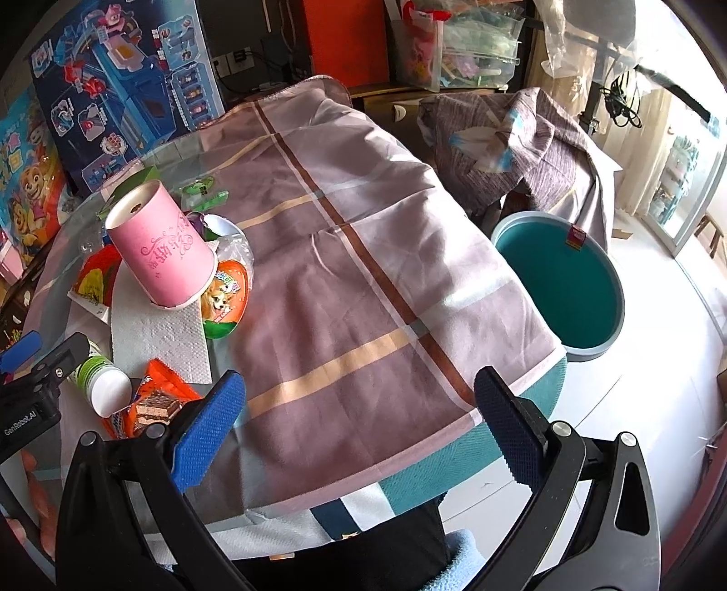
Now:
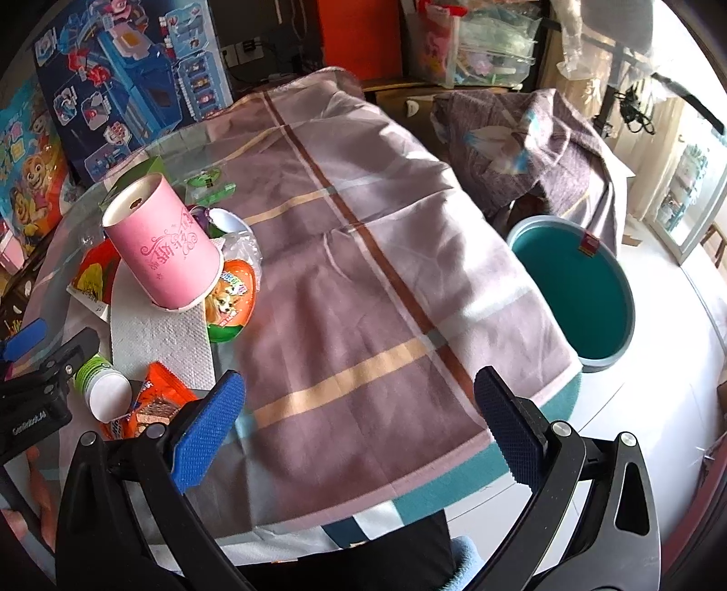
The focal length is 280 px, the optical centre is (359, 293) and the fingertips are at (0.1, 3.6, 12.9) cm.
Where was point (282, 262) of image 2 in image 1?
[273, 262]
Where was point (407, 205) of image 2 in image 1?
[390, 205]
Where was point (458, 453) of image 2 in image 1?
[442, 435]
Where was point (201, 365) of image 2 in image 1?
[197, 360]
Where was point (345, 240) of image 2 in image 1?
[331, 239]
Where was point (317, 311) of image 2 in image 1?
[306, 306]
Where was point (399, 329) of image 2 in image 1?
[384, 321]
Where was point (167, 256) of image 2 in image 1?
[165, 256]
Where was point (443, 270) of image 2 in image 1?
[425, 264]
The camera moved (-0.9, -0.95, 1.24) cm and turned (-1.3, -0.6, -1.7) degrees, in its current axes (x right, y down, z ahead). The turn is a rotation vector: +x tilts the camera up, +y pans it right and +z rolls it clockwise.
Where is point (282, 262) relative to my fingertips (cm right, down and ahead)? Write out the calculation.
In image 1: (273, 262)
Lens distortion: small
Corrected for the turn = (273, 262) rotated by (1.3, 0.6, 1.7) degrees = (277, 253)
Disparity in y = 253 − 262 = -9 px, too small to triangulate
Estimated depth ≈ 24.2 cm
Right of the camera = (x − centre x) × depth ÷ focal length = (282 − 359) × 24.2 ÷ 280 = -6.7 cm
Down from the camera = (y − centre y) × depth ÷ focal length = (262 − 293) × 24.2 ÷ 280 = -2.7 cm
Offset = (right, down, depth) − fingertips = (-6.7, -2.7, 24.2) − (0.1, 3.6, 12.9) = (-6.8, -6.3, 11.3) cm
Between the fingers? no
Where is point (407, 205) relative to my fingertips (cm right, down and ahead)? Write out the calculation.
In image 1: (390, 205)
Lens distortion: too large to triangulate
Estimated depth ≈ 25.9 cm
Right of the camera ≈ 4.7 cm
Down from the camera ≈ -8.5 cm
Offset = (right, down, depth) − fingertips = (4.7, -8.5, 25.9) − (0.1, 3.6, 12.9) = (4.6, -12.1, 13.0) cm
Between the fingers? no
